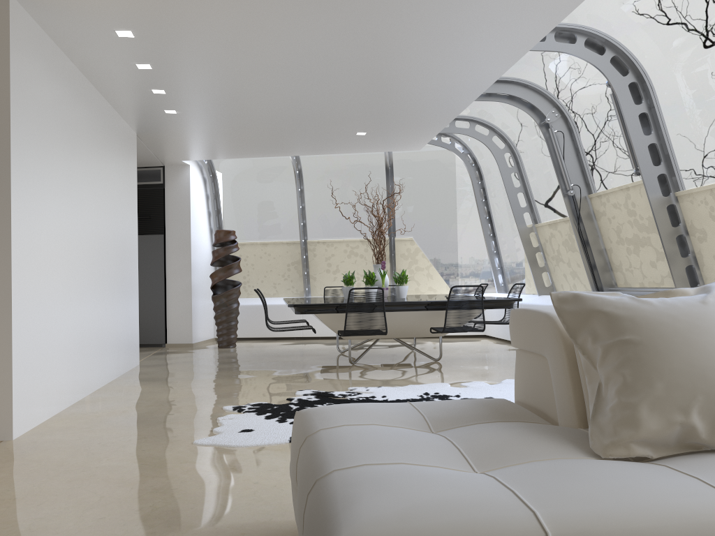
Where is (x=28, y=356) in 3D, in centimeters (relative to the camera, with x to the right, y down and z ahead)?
(-225, 61, 424)

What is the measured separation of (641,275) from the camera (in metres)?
6.65

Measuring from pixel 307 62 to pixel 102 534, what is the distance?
4172 mm

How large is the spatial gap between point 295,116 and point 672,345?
6.01 meters

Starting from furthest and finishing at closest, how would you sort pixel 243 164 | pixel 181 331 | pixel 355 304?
1. pixel 243 164
2. pixel 181 331
3. pixel 355 304

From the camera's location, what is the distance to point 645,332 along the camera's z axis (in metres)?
1.77

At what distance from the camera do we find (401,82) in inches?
237

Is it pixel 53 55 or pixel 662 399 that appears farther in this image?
pixel 53 55

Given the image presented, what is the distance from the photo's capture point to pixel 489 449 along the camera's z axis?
1.78m

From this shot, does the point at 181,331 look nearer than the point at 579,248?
No

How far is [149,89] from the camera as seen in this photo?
6077 mm

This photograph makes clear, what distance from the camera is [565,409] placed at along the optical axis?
6.89ft

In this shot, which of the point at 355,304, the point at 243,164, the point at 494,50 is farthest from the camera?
the point at 243,164

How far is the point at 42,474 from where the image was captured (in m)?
3.22

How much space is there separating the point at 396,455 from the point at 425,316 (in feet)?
16.9

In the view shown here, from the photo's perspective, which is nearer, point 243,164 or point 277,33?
point 277,33

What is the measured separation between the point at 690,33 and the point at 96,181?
5.40 m

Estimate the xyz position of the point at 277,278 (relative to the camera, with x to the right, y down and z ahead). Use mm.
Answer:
(-1430, 181, 11079)

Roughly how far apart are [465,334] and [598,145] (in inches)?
172

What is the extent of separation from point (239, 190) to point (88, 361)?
5.65 meters

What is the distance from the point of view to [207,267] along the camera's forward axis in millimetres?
10537

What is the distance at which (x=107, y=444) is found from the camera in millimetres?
3811

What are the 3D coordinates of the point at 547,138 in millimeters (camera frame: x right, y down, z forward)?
(2213, -1512, 7230)
